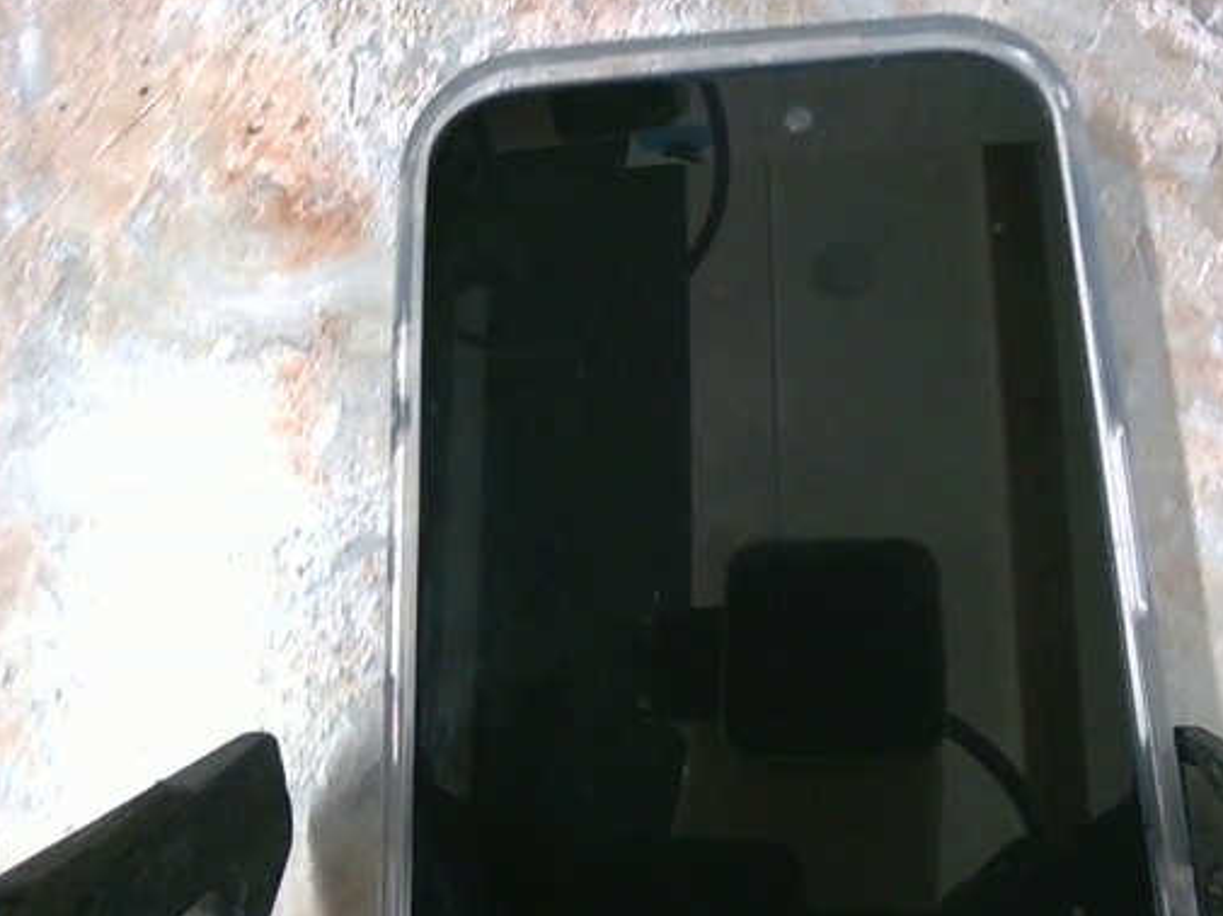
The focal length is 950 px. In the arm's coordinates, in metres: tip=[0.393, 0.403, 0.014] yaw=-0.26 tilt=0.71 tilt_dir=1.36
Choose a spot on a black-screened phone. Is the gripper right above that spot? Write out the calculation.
Black-screened phone: pixel (764, 485)
Going straight down, the gripper lands at: (719, 784)
Offset right in the picture: about 0.005 m
Offset up in the picture: about 0.029 m
Picture right, in the arm's axes = (cos(yaw), sin(yaw)) = (cos(-0.26), sin(-0.26)) = (0.966, -0.257)
Picture up, in the arm's axes = (-sin(yaw), cos(yaw)) = (0.257, 0.966)
Move = offset right * picture right + offset up * picture up = 0.005 * (0.966, -0.257) + 0.029 * (0.257, 0.966) = (0.012, 0.027) m
Goal = tip + move = (0.393, 0.403) + (0.012, 0.027) = (0.405, 0.430) m
Length of the move = sqrt(0.012^2 + 0.027^2) = 0.030 m
Lined up (within 0.02 m)? 0.030 >= 0.02, so no
